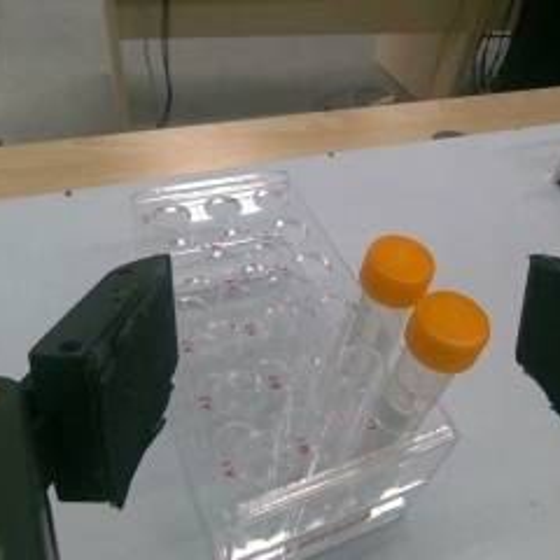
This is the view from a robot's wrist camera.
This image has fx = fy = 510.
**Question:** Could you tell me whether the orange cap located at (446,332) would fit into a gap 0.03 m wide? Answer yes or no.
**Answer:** Yes.

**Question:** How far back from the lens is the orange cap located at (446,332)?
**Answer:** ~131 mm.

